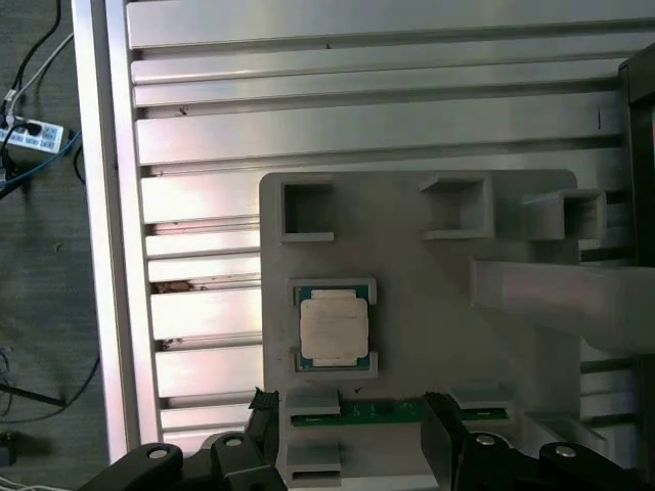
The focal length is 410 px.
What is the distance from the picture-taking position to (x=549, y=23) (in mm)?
279

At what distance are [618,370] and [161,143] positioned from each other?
35.8 centimetres

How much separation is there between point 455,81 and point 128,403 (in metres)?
0.317

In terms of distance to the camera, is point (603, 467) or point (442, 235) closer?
point (603, 467)

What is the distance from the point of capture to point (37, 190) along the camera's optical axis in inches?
42.42

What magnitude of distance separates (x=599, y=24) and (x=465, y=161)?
0.444ft

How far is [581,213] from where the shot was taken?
0.248 m

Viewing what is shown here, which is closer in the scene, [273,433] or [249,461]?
[249,461]

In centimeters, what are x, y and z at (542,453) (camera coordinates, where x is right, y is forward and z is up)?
(5.5, 10.1, -5.1)

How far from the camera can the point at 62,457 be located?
3.623 feet

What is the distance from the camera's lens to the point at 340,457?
0.274 metres

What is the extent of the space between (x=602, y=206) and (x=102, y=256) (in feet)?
1.043

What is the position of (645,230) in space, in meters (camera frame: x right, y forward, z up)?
(0.212, 0.266, 0.014)

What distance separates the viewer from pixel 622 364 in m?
0.285

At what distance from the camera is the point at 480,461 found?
3.96 inches

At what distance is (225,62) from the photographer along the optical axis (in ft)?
0.901

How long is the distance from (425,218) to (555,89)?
0.133m

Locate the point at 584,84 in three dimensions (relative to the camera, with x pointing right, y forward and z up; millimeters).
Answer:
(183, 283, 118)

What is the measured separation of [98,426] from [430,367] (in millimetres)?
1151

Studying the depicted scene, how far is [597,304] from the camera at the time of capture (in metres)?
0.143

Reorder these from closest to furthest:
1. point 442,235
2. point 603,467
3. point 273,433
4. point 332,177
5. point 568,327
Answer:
point 603,467, point 273,433, point 568,327, point 442,235, point 332,177

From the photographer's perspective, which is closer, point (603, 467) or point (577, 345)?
point (603, 467)

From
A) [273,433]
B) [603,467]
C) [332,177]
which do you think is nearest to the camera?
[603,467]
